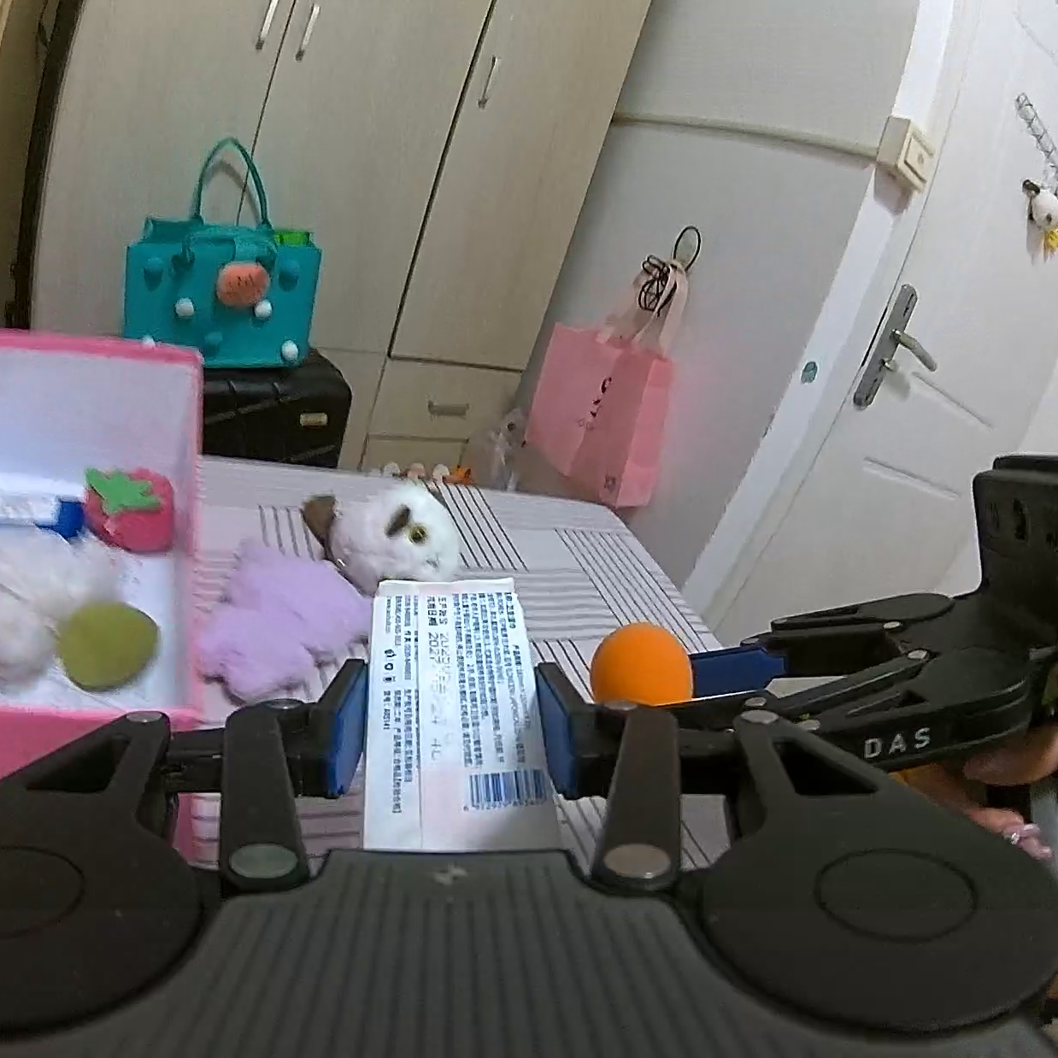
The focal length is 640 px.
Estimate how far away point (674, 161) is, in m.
1.01
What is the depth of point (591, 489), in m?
1.09
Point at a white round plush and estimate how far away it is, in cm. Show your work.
Location: (397, 534)
Edge pixels: (330, 547), (454, 526)
Apparent span = sqrt((454 - 330)^2 + (547 - 526)^2) = 126 px
Physical span: about 7.5 cm
Depth = focal length * physical span / apparent span = 640 * 7.5 / 126 = 38.1 cm
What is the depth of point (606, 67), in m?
1.03
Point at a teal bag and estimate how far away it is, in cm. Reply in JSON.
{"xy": [226, 290], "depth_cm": 82.7}
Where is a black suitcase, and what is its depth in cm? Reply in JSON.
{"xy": [255, 414], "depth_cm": 95.2}
